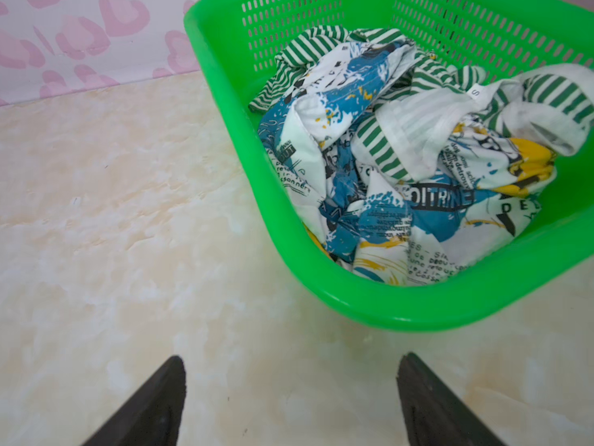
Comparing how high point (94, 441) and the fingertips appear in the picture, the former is lower.
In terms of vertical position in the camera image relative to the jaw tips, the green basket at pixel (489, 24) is further up.
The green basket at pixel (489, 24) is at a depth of 23.5cm.
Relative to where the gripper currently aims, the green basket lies 17.6cm right and 12.0cm up.
